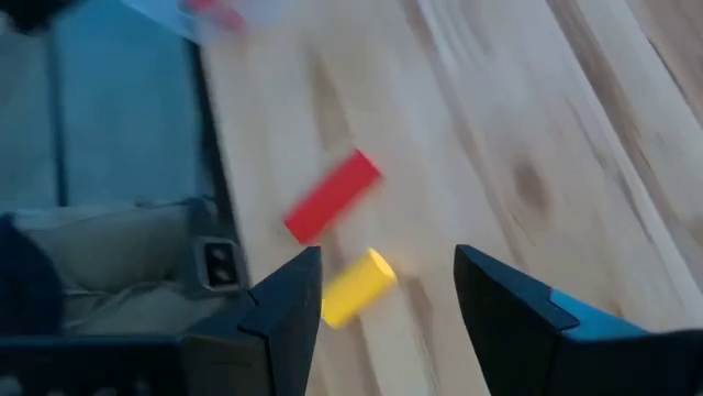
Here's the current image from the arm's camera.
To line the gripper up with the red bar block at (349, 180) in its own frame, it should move 0.018 metres to the left and 0.033 metres down.
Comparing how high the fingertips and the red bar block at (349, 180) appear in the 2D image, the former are lower.
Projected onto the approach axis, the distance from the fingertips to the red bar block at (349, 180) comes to 0.183 metres.
